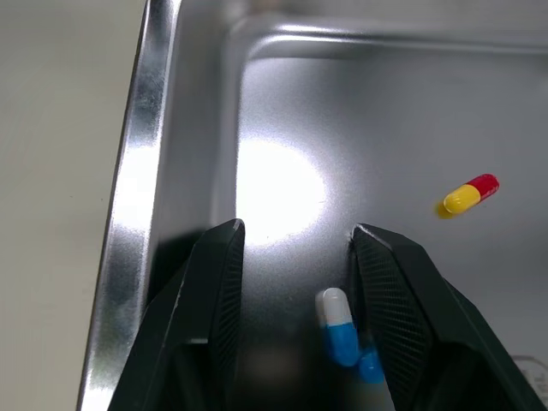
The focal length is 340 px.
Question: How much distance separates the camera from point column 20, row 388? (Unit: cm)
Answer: 9.1 cm

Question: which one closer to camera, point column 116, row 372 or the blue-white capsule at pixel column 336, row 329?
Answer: point column 116, row 372

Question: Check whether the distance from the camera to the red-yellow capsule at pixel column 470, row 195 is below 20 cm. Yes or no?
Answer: yes

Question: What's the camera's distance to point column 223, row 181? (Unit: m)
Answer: 0.111 m

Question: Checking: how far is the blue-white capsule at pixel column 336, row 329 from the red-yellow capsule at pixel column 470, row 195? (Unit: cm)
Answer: 6.3 cm

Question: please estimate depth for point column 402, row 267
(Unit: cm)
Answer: 6.9 cm

